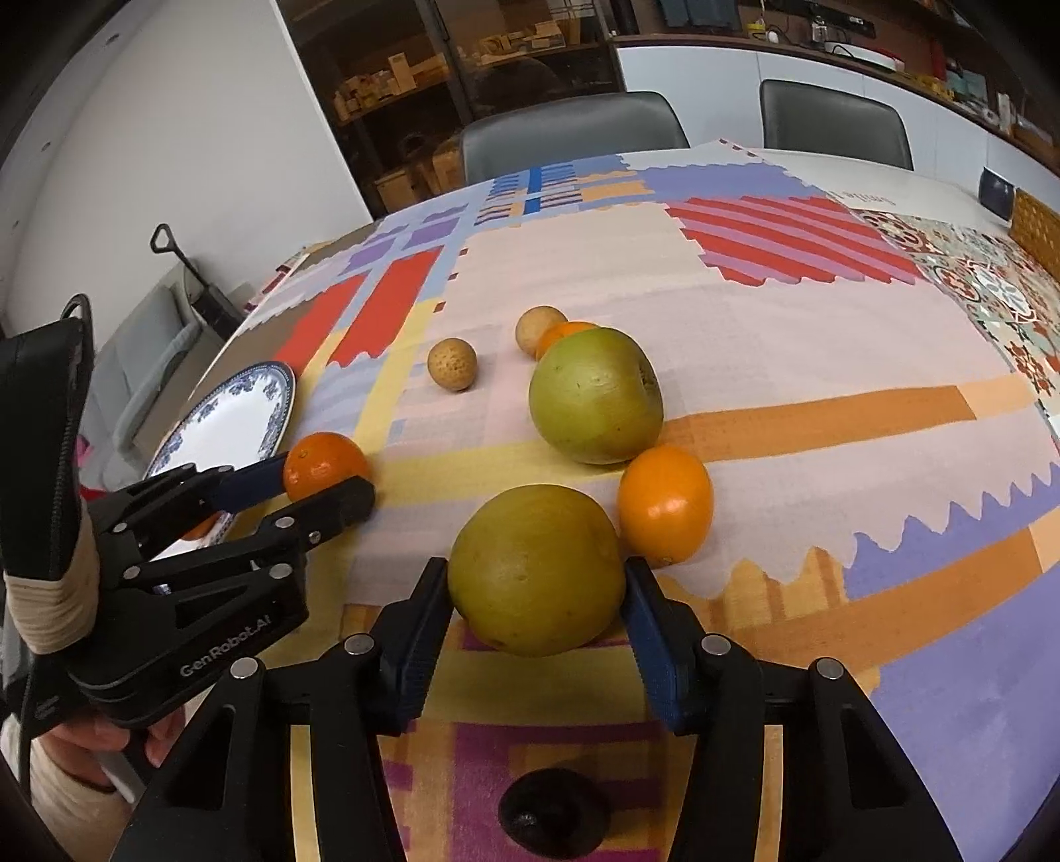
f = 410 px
If the big green fruit at pixel <594, 387> were picked up and set down at the plate at pixel <237, 426>, which way would it have moved across the image: left or right? left
Toward the big green fruit at pixel <594, 387>, does the large yellow-green fruit at pixel <535, 563> need to move up or down in the image? up
Seen in the photo, is the large yellow-green fruit at pixel <535, 563> positioned left or right of the plate at pixel <237, 426>? right
I'm curious, is the big green fruit at pixel <594, 387> narrower than 11 cm? Yes
Would you say the large yellow-green fruit at pixel <535, 563> is closer to the viewer than the plate at pixel <237, 426>, or farther from the viewer? closer
Can you tell me if the large yellow-green fruit at pixel <535, 563> is too wide for a gripper that opens to 11 cm? No
To put the plate at pixel <237, 426> at the large yellow-green fruit at pixel <535, 563>, which way in the frame must it move? Answer with up or down. down
